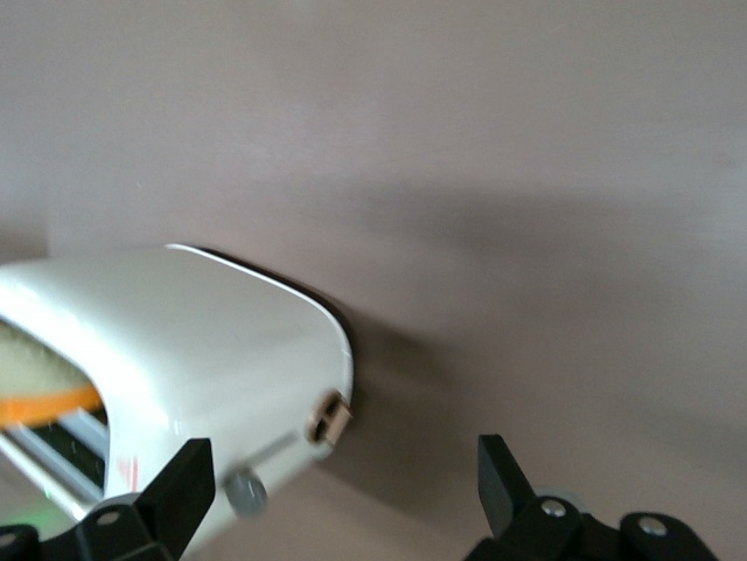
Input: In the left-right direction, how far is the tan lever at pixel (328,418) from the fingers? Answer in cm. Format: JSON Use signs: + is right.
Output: {"right_cm": -2.6}
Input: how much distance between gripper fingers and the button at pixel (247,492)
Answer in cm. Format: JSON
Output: {"value_cm": 10.7}
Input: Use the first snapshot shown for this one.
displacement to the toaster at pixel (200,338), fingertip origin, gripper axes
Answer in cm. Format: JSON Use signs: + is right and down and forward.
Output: {"right_cm": -9.1, "down_cm": -0.9, "forward_cm": 9.9}
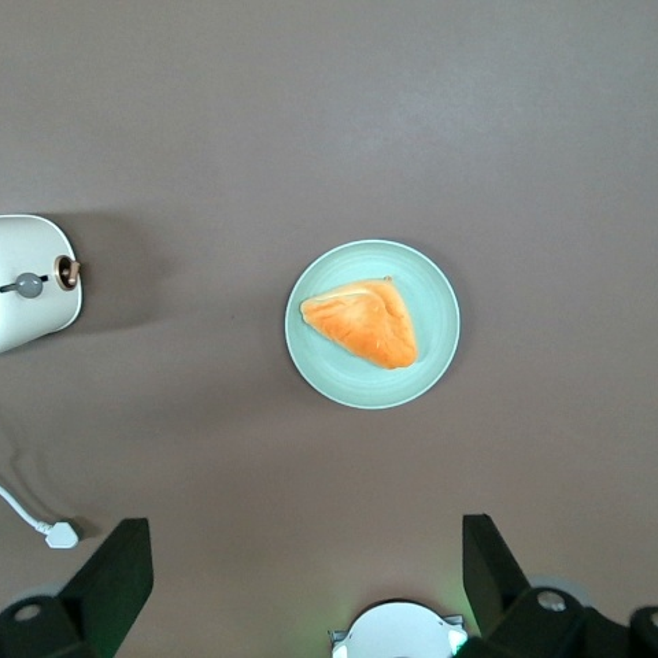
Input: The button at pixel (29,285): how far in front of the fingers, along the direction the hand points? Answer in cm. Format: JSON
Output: {"value_cm": 34.0}
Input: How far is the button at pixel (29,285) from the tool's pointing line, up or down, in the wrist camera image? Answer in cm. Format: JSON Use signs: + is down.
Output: {"down_cm": -5.1}
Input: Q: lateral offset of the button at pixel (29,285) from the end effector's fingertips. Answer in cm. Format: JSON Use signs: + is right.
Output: {"right_cm": -28.5}
